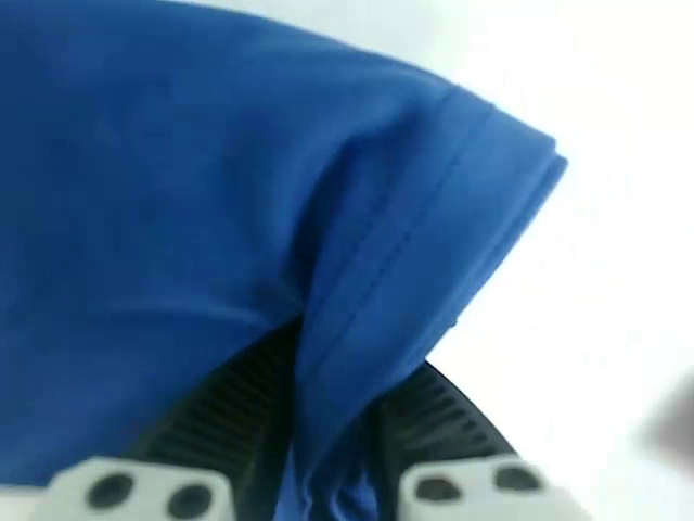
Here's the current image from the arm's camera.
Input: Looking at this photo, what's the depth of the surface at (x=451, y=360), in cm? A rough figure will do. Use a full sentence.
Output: The estimated depth of the surface at (x=451, y=360) from the camera is 16 cm.
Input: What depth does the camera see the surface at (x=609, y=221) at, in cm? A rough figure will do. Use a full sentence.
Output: From where the picture was taken, the surface at (x=609, y=221) is about 14 cm away.
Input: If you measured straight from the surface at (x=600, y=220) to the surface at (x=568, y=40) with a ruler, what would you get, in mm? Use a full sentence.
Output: The actual distance between the surface at (x=600, y=220) and the surface at (x=568, y=40) is close to 51 mm.
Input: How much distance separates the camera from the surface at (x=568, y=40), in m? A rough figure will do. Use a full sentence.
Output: Seen from the camera, the surface at (x=568, y=40) lies at a depth of 0.12 m.
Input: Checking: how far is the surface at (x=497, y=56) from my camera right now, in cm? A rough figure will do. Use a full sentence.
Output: In camera coordinates, the surface at (x=497, y=56) has a depth of 12 cm.
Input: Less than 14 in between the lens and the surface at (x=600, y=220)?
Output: yes
